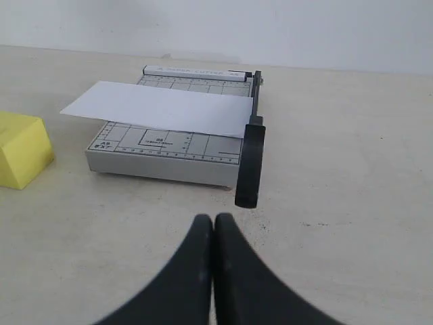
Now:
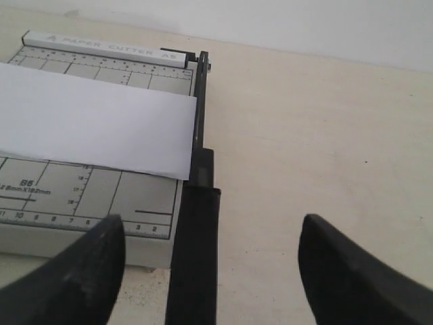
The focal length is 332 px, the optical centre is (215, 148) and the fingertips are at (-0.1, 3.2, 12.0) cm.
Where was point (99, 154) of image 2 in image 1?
[195, 126]
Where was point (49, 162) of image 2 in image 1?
[169, 131]
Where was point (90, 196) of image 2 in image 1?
[193, 146]
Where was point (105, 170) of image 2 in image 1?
[200, 135]
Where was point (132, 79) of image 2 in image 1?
[211, 89]
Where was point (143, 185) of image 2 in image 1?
[222, 142]
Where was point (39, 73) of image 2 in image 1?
[156, 88]
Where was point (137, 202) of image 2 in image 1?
[219, 149]
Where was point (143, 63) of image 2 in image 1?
[217, 80]
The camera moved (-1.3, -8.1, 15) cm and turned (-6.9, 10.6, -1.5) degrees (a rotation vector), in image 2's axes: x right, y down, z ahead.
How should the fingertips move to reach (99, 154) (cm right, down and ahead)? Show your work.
Match in image 1: (195, 126)
Lens distortion: small
Without the rotation = (195, 126) rotated by (6.9, -10.6, 1.5) degrees = (132, 83)
Disparity in y = 83 - 154 = -71 px
Pixels from centre = 83 - 148 = -65 px
Depth = (focal length * move down - pixels from centre * move ahead) / disparity = (332 * (-8.1) - (-65) * 15) / (-71) = (-2689.2 - (-975)) / (-71) = -1714.2 / (-71) = 24.1 cm
Right of the camera = (x - centre x) * depth / focal length = (99 - 215) * 24.1 / 332 = -8.4 cm
Down from the camera = (y - centre y) * depth / focal length = (154 - 148) * 24.1 / 332 = 0.4 cm
Offset = (right, down, depth) - fingertips = (-8.4, 0.4, 24.1) - (-0.1, 3.2, 12.0) = (-8.3, -2.8, 12.1) cm
If I closed now, would that point be between the fingertips? no
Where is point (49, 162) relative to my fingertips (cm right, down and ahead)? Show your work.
Match in image 1: (169, 131)
Lens distortion: small
Without the rotation = (169, 131) rotated by (6.9, -10.6, 1.5) degrees = (104, 87)
Disparity in y = 87 - 162 = -75 px
Pixels from centre = 87 - 148 = -61 px
Depth = (focal length * move down - pixels from centre * move ahead) / disparity = (332 * (-8.1) - (-61) * 15) / (-75) = (-2689.2 - (-915)) / (-75) = -1774.2 / (-75) = 23.7 cm
Right of the camera ≈ -11.7 cm
Down from the camera ≈ 1.0 cm
Offset = (right, down, depth) - fingertips = (-11.7, 1.0, 23.7) - (-0.1, 3.2, 12.0) = (-11.6, -2.2, 11.7) cm
If I closed now, would that point be between the fingertips? no
